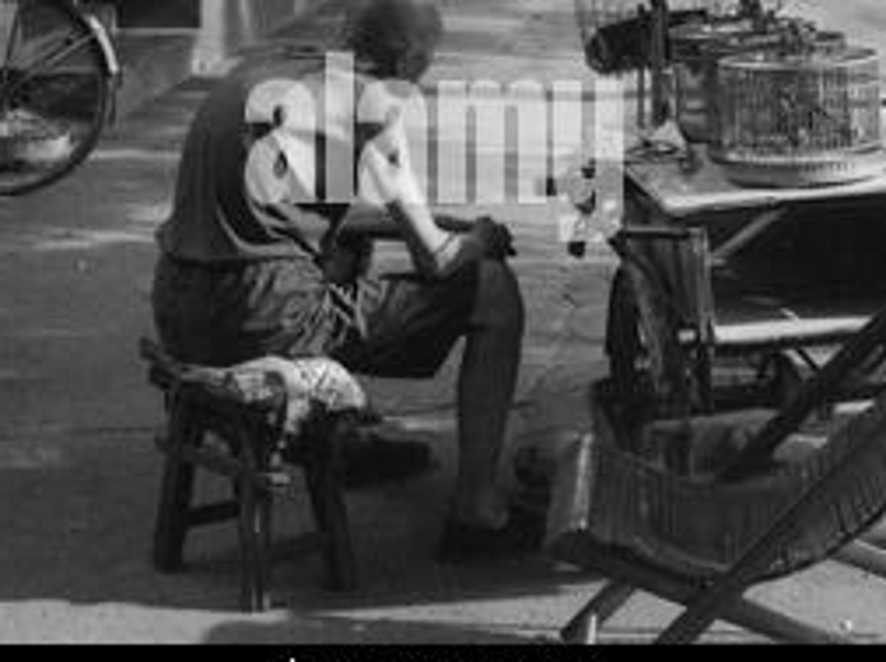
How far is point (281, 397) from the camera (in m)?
5.059
